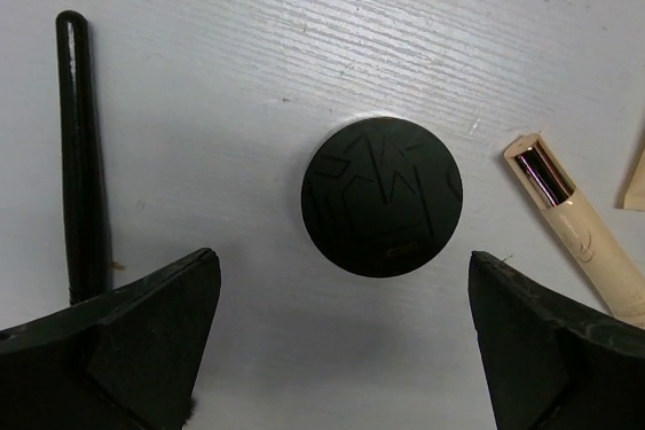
Q: How far should you strafe to line up with the black handle?
A) 10.4 cm to the right
B) 10.4 cm to the left
A: B) 10.4 cm to the left
Q: What's the forward offset of the black handle from the fingertips along the tool axis?
A) 8.4 cm
B) 4.6 cm
A: B) 4.6 cm
Q: Robot self-check: advance 7 cm in gripper direction; still short of the round black compact?
A) No
B) Yes
A: A) No
Q: Is the arm lined up on the round black compact, give or take 3 cm?
A) Yes
B) No
A: A) Yes
